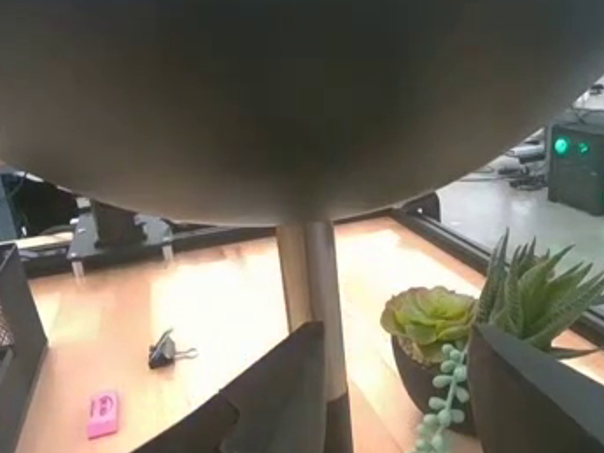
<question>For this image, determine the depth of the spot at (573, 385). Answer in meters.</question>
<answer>0.073</answer>
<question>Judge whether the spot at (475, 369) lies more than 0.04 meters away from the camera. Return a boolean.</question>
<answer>true</answer>
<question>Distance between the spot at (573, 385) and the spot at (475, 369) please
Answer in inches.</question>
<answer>1.0</answer>
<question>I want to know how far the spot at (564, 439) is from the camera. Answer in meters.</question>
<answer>0.066</answer>
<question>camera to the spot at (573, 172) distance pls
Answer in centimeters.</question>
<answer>314.9</answer>
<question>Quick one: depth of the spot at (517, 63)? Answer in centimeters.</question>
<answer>8.2</answer>
